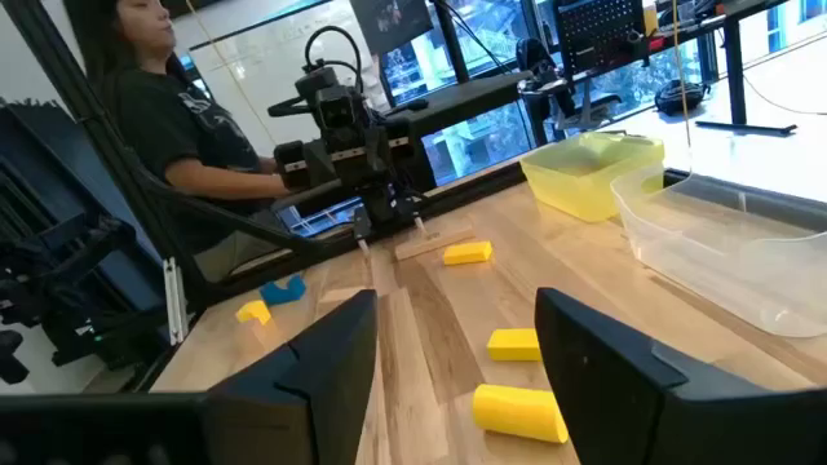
Input: how much further does the gripper need to advance to be level with the yellow bar block seen at column 472, row 252
I need it in inches.
Output: Something like 16.2 inches.
Input: Give the lateral move that would center the gripper on the yellow bar block seen at column 472, row 252. I need it in inches.
Output: Something like 2.2 inches right.
